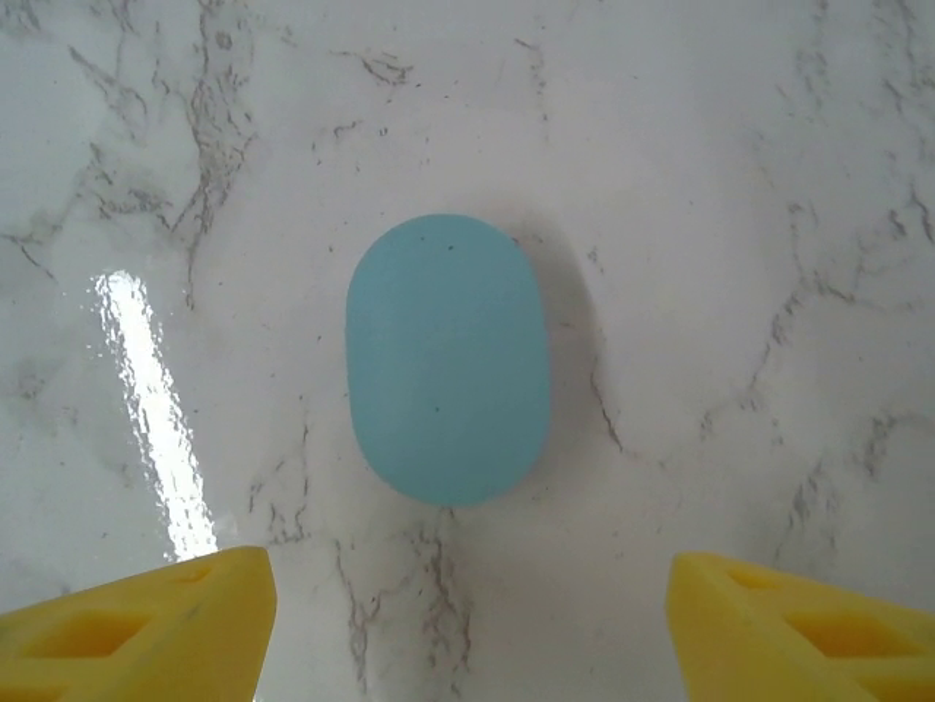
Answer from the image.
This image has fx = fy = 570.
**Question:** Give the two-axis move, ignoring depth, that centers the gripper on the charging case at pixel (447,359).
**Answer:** Slide 0.2 inches to the left and 0.9 inches up.

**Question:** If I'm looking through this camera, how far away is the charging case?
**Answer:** The charging case sits about 4.3 inches away.

